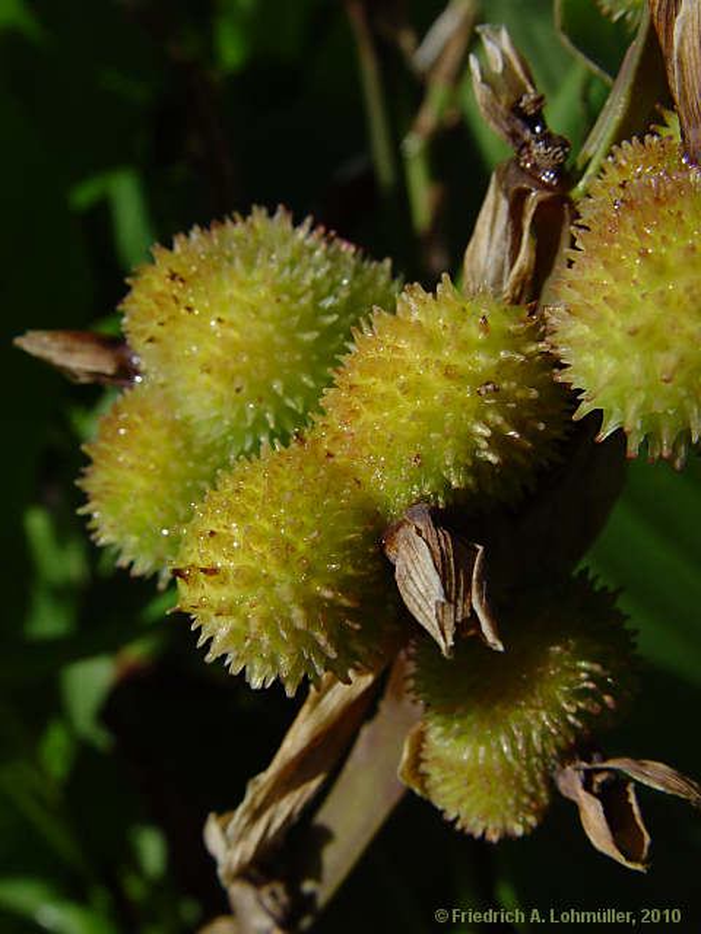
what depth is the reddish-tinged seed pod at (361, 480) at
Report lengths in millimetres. 112 mm
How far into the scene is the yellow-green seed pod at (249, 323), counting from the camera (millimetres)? 121 mm
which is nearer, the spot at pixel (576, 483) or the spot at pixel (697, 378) The spot at pixel (697, 378)
